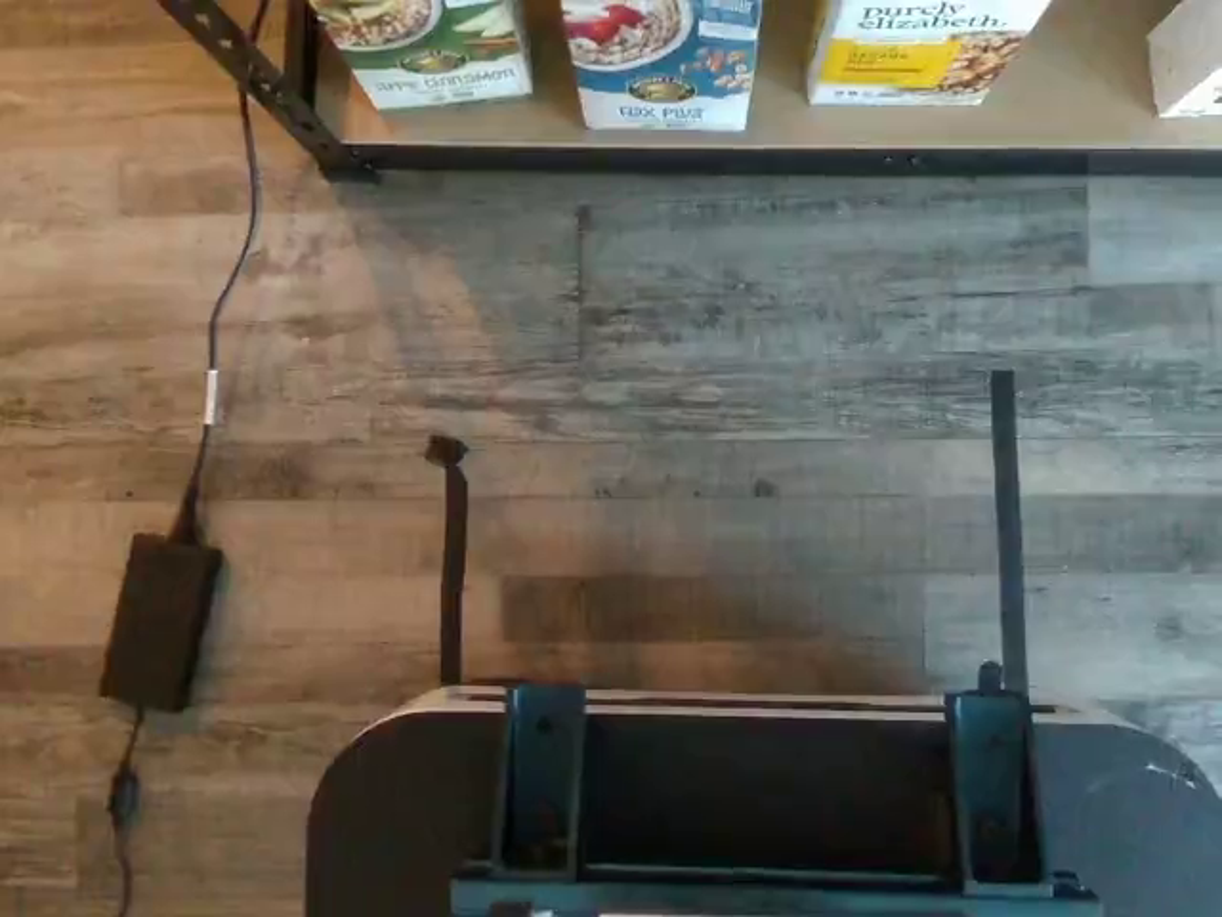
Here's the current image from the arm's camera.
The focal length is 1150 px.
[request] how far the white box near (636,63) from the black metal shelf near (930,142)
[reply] roughly 25.1 centimetres
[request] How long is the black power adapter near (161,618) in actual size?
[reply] roughly 14.4 centimetres
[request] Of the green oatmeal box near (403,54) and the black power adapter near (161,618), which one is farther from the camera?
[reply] the black power adapter
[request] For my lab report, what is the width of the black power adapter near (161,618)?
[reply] roughly 7.7 centimetres
